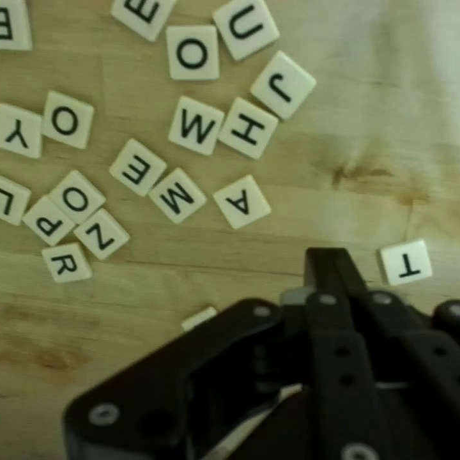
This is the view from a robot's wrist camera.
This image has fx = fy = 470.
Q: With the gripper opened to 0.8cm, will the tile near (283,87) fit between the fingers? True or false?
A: false
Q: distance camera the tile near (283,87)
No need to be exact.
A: The tile near (283,87) sits about 18cm away.
